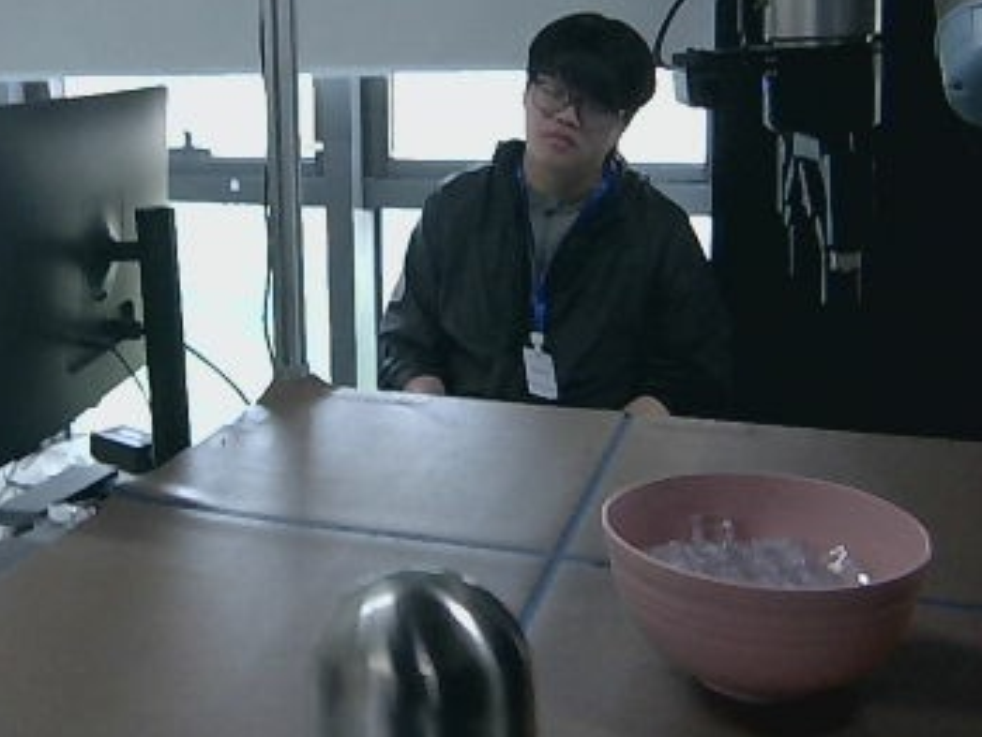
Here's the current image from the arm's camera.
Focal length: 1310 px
Q1. How far is the pink bowl seen at column 755, row 639 from me, looking through this camera, in centimeters?
A1. 74.2 cm

Q2. What's the actual width across the pink bowl seen at column 755, row 639, in centimeters?
A2. 17.0 cm

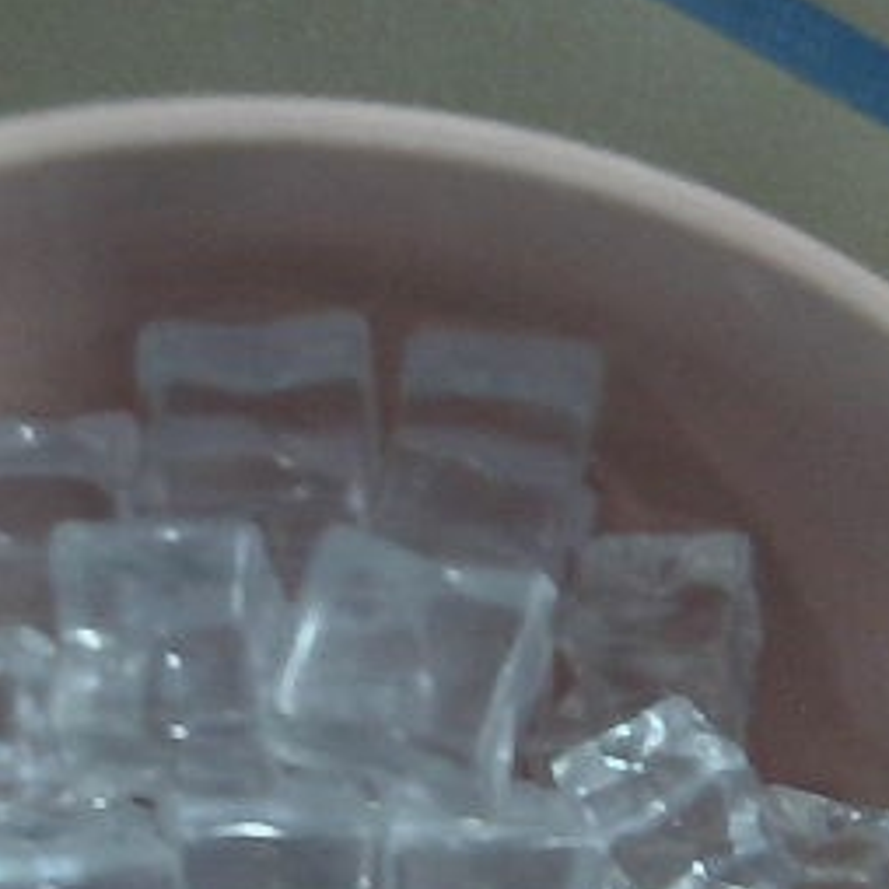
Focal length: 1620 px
Q3. How far is the ice seen at column 418, row 663 from me, looking through this camera, in centimeters?
A3. 16.3 cm

Q4. What's the actual width across the ice seen at column 418, row 663, in centimeters?
A4. 2.6 cm

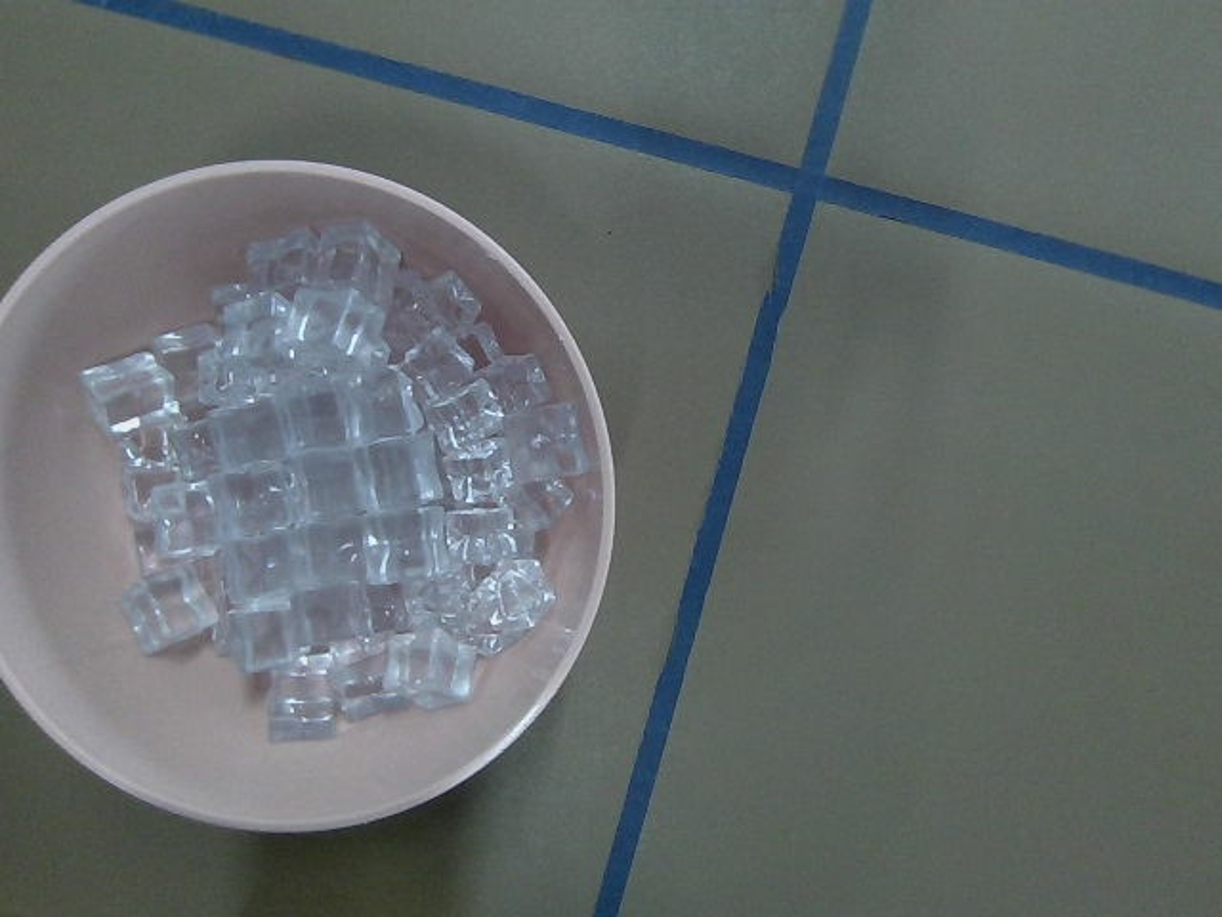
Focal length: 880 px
Q5. How far is the ice seen at column 167, row 606 from me, looking through this camera, in centimeters?
A5. 31.6 cm

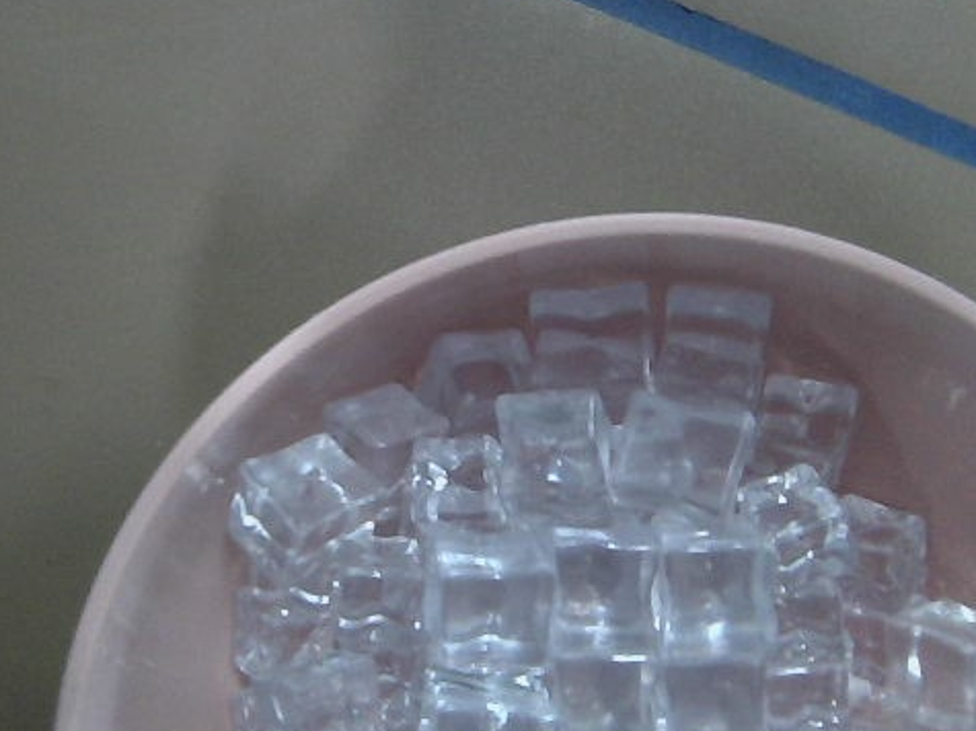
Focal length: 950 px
Q6. How far is the pink bowl seen at column 952, row 382 from me, looking through this camera, in centimeters?
A6. 17.5 cm

